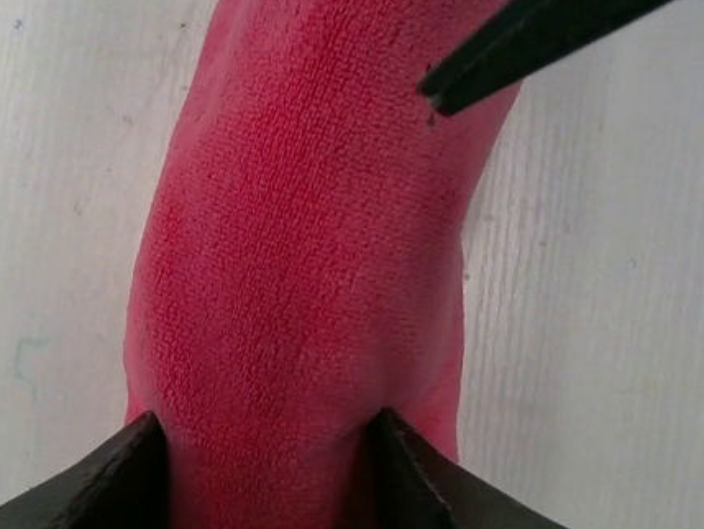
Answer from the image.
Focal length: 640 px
am i right that the point at (x=312, y=373) is further from camera than the point at (x=601, y=473)
(yes/no)
=> no
Please tell me whether the point at (x=117, y=383) or the point at (x=232, y=59) is farther from the camera.
=> the point at (x=117, y=383)
Estimate depth: the point at (x=109, y=25).
=> 7 inches
